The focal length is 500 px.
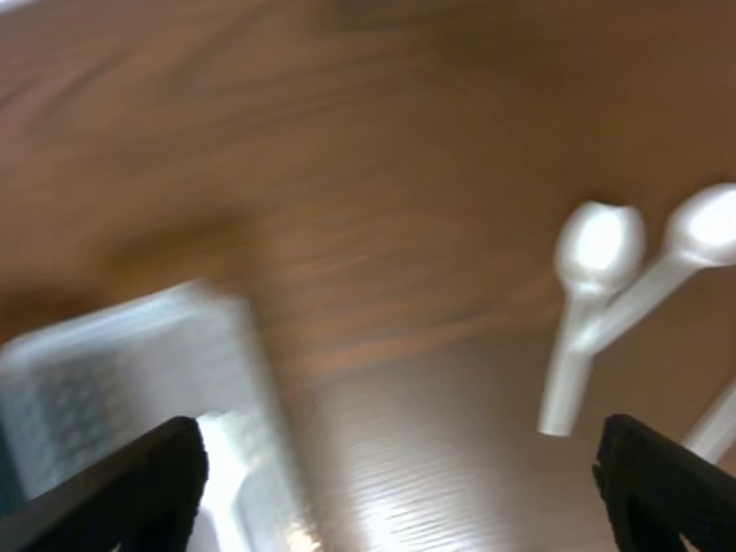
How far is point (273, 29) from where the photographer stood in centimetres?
37.8

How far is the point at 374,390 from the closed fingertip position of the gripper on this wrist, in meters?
0.277

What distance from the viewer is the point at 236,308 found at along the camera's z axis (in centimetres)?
38.0

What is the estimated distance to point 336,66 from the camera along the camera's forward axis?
37.3cm

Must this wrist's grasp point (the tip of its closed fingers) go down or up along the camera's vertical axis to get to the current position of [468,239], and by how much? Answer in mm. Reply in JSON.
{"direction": "up", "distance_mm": 61}

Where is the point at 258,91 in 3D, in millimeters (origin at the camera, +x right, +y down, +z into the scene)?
(-82, -140, 379)

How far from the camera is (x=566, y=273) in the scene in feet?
1.154

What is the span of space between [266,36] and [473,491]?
0.372m

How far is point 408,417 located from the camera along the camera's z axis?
1.195 feet

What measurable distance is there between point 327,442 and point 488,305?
0.156 m

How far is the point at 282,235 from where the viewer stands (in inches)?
14.82

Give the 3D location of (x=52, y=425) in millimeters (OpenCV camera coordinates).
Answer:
(-241, 115, 391)

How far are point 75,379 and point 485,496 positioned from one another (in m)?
0.321

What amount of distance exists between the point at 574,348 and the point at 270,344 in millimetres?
222

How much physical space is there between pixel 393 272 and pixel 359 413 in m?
0.107

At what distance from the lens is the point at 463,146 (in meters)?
0.362

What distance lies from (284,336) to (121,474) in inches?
11.96

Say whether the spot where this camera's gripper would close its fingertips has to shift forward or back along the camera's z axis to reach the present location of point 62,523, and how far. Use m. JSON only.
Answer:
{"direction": "back", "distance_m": 0.033}

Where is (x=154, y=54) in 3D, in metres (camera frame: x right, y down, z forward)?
(-0.164, -0.171, 0.388)

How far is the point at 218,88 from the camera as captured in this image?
0.383m

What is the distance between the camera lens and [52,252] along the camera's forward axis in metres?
0.396

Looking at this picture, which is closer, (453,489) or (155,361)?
(453,489)

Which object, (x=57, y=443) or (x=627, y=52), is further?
(x=57, y=443)

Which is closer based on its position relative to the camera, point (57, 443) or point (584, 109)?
point (584, 109)

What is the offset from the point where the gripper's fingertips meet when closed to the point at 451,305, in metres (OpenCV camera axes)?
(0.057, -0.013, 0.267)
